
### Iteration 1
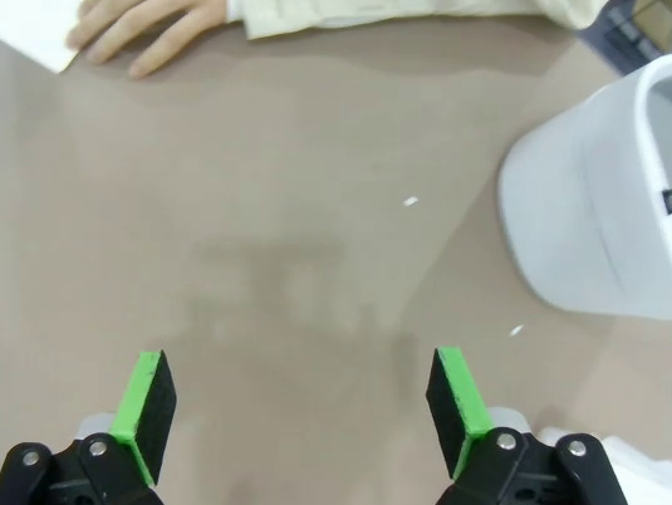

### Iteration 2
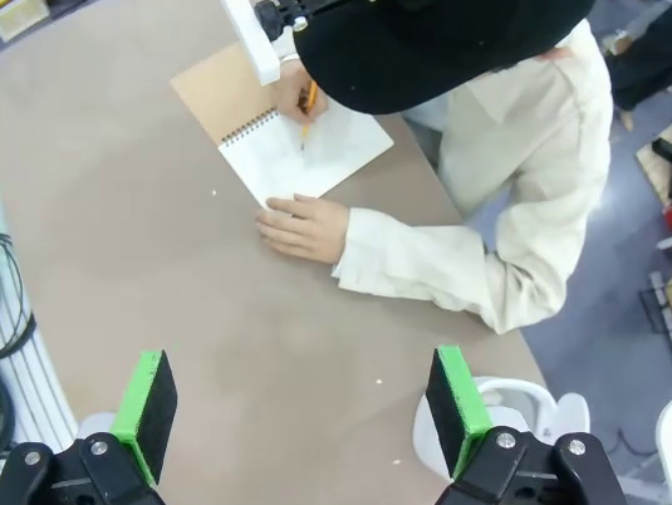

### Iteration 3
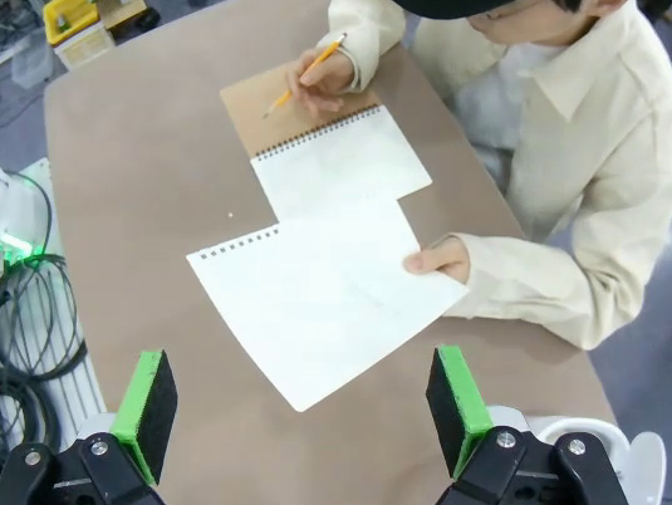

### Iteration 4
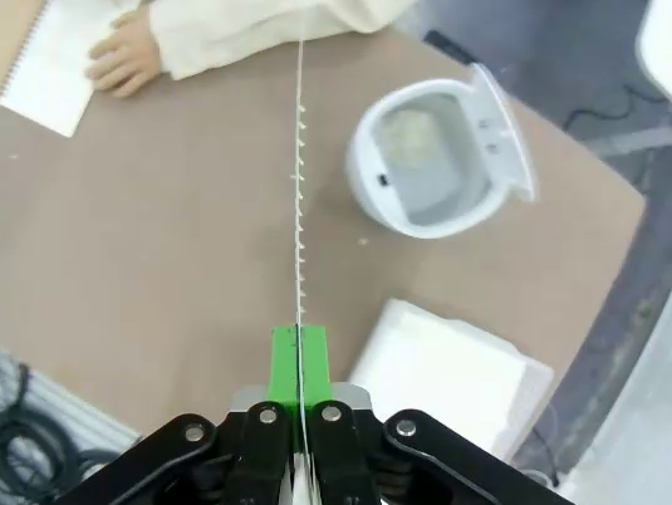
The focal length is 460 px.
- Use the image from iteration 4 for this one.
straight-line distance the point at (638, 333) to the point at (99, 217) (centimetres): 183.4
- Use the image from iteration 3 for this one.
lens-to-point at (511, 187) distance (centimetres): 65.8
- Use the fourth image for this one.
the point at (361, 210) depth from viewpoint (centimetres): 51.5
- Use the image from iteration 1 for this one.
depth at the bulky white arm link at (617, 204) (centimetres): 17.7
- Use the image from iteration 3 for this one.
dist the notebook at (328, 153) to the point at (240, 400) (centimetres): 34.1
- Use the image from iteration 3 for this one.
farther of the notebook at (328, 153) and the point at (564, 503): notebook at (328, 153)
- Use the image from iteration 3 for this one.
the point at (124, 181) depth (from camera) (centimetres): 60.9
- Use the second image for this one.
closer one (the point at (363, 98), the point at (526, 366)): point at (363, 98)
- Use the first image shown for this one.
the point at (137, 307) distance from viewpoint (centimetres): 25.1
